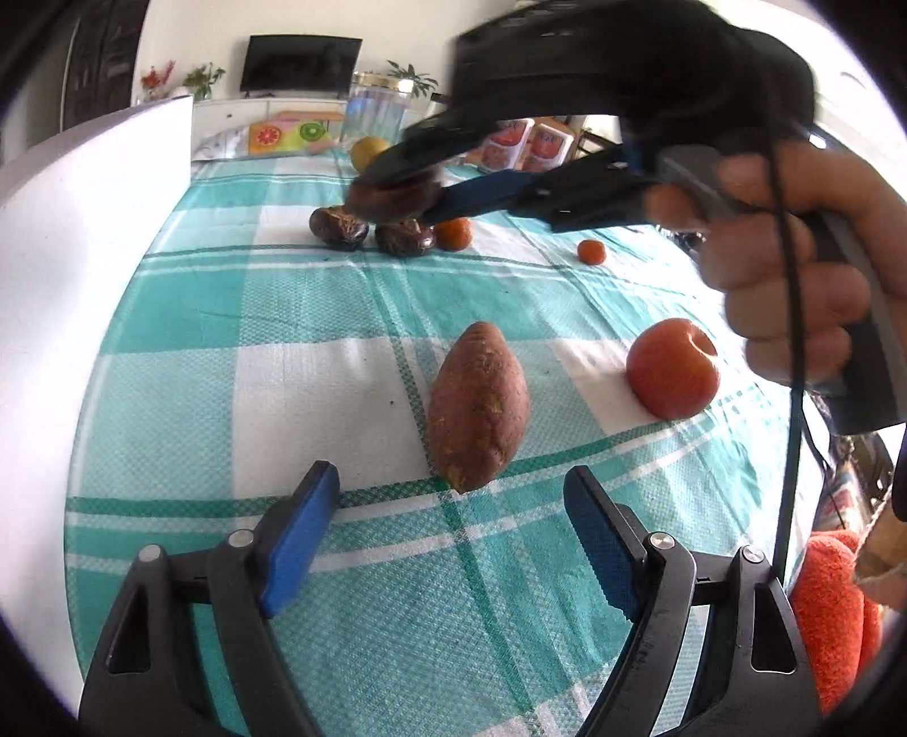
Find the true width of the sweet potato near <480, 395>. Around 3.8 cm.
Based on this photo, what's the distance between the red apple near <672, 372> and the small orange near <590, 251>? Around 20.3 cm.
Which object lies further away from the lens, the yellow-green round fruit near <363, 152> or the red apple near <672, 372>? The yellow-green round fruit.
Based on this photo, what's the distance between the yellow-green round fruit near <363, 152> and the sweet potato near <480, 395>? Around 34.6 cm.
